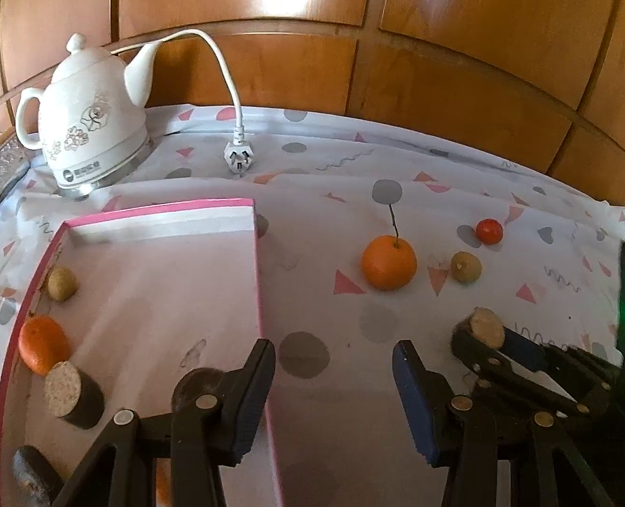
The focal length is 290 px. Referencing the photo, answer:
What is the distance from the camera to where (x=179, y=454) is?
0.174ft

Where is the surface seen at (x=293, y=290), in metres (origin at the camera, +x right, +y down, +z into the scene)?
(-0.013, 0.026, 0.199)

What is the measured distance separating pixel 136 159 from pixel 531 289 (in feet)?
1.56

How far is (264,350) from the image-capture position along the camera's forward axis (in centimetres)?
10.7

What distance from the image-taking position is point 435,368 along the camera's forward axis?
0.551ft

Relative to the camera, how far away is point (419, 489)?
0.365ft

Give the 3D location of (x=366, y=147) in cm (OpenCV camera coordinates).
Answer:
(6.9, -13.8, 35.4)

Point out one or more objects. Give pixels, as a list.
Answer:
- small brown fruit [62,284]
- pink box [258,270]

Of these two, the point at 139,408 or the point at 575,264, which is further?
the point at 575,264

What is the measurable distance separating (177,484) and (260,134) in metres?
0.39

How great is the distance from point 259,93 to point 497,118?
14.25 inches

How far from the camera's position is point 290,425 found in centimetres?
13.5

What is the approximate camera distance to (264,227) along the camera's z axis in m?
0.24

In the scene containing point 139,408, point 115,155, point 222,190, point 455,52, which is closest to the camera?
point 139,408

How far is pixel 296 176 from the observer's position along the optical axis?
279 mm

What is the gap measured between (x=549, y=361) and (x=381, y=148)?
0.31 meters

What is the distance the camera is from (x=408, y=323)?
0.19m

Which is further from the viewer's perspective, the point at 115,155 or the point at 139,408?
the point at 115,155
